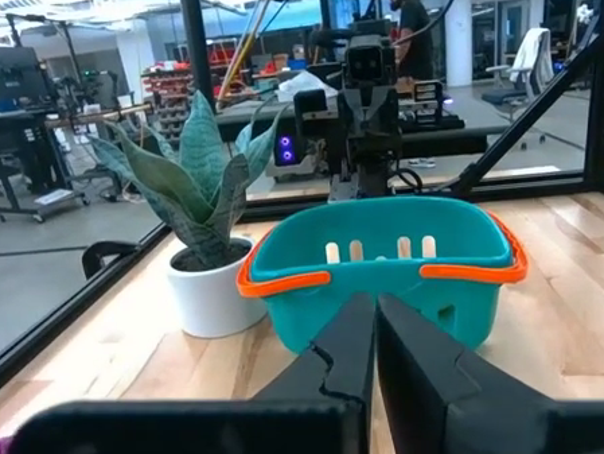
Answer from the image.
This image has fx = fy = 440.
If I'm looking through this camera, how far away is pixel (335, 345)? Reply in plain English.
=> 7.5 cm, roughly.
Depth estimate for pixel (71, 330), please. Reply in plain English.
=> About 50.1 cm.
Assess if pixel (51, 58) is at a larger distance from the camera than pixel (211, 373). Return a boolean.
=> True
